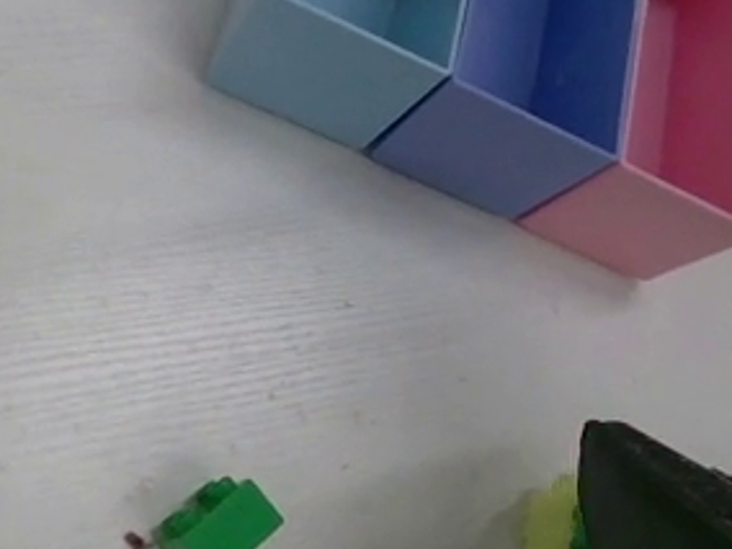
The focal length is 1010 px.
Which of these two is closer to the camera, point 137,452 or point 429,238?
point 137,452

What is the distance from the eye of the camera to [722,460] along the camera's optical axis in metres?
0.462

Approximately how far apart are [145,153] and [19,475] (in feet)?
0.422

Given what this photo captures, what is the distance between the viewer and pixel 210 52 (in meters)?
0.405

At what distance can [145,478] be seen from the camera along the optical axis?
0.344m

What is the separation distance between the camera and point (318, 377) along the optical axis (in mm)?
385

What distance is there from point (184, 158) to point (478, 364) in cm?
14.5

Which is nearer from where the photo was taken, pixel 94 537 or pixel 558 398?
pixel 94 537

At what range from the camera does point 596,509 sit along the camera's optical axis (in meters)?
0.141

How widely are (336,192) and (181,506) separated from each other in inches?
5.59

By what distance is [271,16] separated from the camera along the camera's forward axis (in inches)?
13.80

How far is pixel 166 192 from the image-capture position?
37.9cm

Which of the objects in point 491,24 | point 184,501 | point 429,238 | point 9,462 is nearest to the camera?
point 9,462

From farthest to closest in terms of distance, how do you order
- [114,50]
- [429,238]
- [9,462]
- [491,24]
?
1. [491,24]
2. [429,238]
3. [114,50]
4. [9,462]

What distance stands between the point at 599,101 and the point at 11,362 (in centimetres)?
24.5

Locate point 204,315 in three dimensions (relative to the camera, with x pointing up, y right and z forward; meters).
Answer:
(-0.015, -0.060, 0.372)

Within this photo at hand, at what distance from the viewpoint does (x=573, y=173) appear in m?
0.398

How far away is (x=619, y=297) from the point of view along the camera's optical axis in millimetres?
463

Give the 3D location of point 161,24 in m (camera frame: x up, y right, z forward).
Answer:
(0.098, -0.081, 0.399)

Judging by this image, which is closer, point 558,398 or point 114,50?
point 114,50

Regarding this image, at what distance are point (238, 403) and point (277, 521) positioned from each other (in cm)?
5.4

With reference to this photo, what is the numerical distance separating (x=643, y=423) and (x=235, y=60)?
0.770 feet

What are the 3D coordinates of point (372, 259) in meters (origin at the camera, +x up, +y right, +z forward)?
(0.006, 0.002, 0.411)
